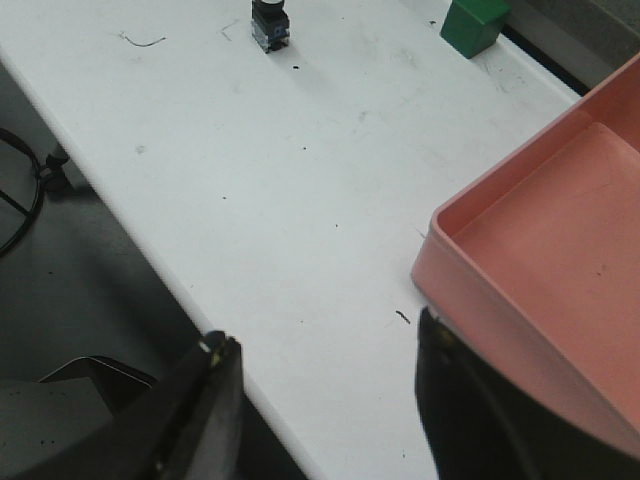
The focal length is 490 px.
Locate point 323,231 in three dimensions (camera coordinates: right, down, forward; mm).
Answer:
(6, 3, 450)

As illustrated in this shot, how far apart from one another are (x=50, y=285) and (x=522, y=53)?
3.477 ft

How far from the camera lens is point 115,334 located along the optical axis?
109.2 cm

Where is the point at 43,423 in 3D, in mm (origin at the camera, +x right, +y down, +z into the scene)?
(-360, 257, 654)

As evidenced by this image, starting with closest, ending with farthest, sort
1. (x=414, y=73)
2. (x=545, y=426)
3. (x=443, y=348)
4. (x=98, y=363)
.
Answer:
(x=545, y=426) < (x=443, y=348) < (x=414, y=73) < (x=98, y=363)

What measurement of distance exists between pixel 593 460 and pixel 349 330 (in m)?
0.348

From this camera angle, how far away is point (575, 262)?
45.6 centimetres

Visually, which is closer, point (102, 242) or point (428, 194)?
point (428, 194)

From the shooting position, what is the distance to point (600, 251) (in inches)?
18.24

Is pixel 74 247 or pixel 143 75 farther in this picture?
pixel 74 247

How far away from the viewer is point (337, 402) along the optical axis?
38.3 cm

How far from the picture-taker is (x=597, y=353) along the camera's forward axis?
16.52 inches

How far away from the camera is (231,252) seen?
1.411ft

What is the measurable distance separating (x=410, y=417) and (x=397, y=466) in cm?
3.6

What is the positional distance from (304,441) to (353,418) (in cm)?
4.1

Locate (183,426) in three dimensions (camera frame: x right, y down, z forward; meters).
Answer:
(-0.021, 0.031, 0.078)

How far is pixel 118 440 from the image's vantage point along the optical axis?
2.78 inches

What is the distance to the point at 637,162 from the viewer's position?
51.7 centimetres

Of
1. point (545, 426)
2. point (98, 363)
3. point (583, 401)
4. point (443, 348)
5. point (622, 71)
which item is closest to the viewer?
point (545, 426)

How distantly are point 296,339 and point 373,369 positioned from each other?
2.62 inches

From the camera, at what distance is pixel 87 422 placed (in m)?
0.725

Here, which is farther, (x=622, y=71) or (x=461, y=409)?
(x=622, y=71)

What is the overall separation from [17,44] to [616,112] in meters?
0.622
